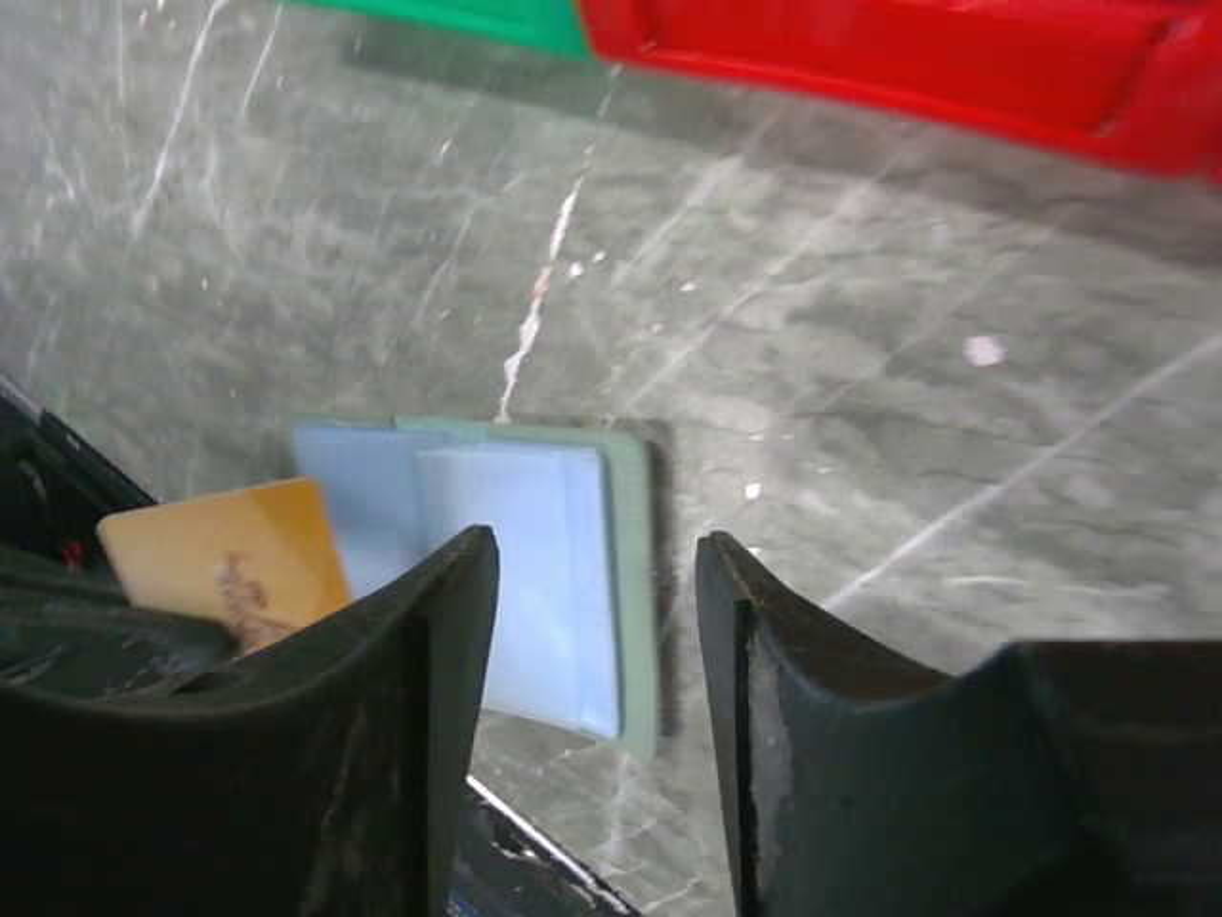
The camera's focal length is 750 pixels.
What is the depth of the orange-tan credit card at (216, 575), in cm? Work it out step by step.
Actual span: about 5.4 cm
Opposite edges: (127, 593), (335, 552)
Apparent span = sqrt((335 - 127)^2 + (593 - 552)^2) = 212 px
Distance from the camera = focal length * actual span / apparent span = 750 * 5.4 / 212 = 19.1 cm
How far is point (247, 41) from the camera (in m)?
0.259
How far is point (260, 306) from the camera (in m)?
0.287
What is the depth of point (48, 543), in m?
0.369
